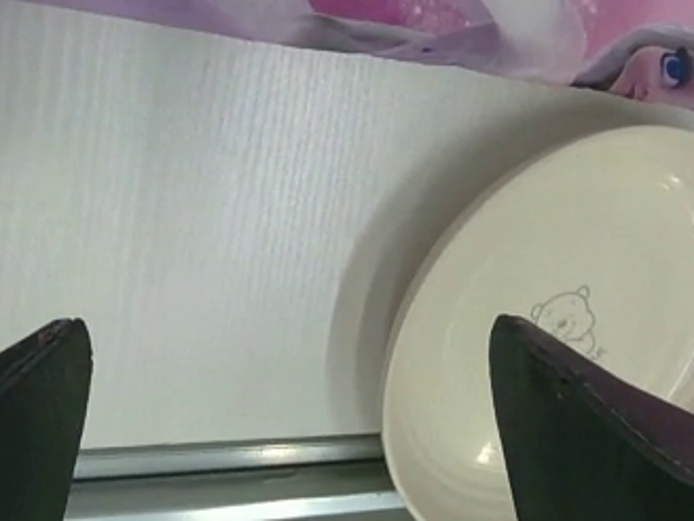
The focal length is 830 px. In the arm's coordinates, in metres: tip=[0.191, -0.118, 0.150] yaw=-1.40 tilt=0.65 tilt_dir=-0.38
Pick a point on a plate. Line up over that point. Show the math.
Plate: at (625, 242)
Where the gripper would land: (135, 161)
Gap right in the picture ≈ 0.208 m
Gap up in the picture ≈ -0.057 m
Picture right, in the arm's axes = (cos(yaw), sin(yaw)) = (cos(-1.40), sin(-1.40)) = (0.170, -0.985)
Picture up, in the arm's axes = (-sin(yaw), cos(yaw)) = (0.985, 0.170)
Move = gap right * picture right + gap up * picture up = 0.208 * (0.170, -0.985) + (-0.057) * (0.985, 0.170) = (-0.021, -0.215) m
Target = tip + move = (0.191, -0.118) + (-0.021, -0.215) = (0.170, -0.333) m
Length of the move = sqrt((-0.021)^2 + (-0.215)^2) = 0.216 m
Lined up before the move (within 0.02 m)? 0.216 >= 0.02, so no
